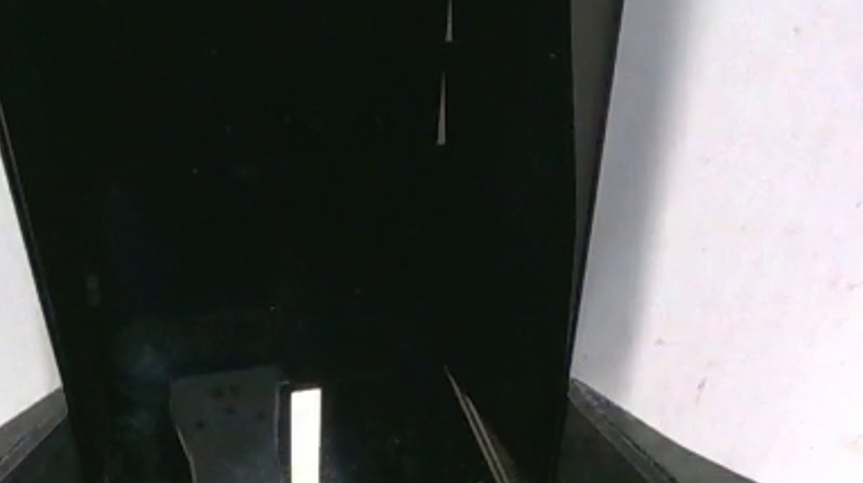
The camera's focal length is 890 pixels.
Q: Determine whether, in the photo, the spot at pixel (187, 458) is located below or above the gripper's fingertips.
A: below
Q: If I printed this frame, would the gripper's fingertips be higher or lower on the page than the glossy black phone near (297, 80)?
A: lower
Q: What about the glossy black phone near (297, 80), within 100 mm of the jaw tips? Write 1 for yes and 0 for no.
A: 1
